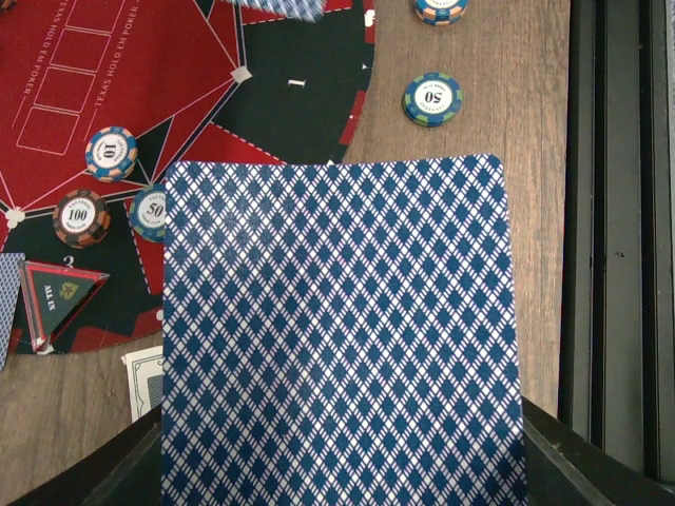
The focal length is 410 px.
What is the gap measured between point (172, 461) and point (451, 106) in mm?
284

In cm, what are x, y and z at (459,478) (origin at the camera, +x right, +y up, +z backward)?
(1.9, -3.6, -6.6)

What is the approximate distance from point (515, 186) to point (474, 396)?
0.801ft

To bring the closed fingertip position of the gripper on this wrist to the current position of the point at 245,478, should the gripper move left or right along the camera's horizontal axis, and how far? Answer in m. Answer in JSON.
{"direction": "left", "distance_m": 0.016}

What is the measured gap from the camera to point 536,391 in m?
0.25

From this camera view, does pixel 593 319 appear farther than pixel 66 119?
No

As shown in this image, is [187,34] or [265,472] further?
[187,34]

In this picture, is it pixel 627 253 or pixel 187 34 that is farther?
pixel 187 34

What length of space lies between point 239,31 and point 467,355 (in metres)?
0.34

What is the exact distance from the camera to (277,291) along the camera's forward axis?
71 millimetres

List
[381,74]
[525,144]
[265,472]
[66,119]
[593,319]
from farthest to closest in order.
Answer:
1. [66,119]
2. [381,74]
3. [525,144]
4. [593,319]
5. [265,472]

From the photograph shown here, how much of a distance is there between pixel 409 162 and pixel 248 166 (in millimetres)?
29

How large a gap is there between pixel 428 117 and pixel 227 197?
248 mm

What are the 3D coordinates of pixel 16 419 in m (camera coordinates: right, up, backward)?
(-0.227, -0.113, -0.285)

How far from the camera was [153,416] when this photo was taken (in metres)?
0.07

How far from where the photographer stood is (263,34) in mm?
324

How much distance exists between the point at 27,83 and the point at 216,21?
167mm

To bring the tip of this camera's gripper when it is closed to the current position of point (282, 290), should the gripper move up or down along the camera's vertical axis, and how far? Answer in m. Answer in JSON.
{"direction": "up", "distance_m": 0.029}

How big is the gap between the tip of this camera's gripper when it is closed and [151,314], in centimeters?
23.4

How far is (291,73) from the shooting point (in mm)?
314

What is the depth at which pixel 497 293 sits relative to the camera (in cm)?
7.1

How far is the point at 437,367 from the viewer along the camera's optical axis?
6.9cm

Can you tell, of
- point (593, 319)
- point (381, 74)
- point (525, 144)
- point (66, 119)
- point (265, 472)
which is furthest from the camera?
point (66, 119)

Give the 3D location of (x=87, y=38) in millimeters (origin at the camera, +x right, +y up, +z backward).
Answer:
(-214, 183, -343)

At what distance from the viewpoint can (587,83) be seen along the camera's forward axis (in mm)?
290

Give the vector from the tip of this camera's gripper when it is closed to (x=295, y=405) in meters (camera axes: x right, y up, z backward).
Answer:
(-0.008, 0.010, 0.027)

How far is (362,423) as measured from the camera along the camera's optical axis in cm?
6.7
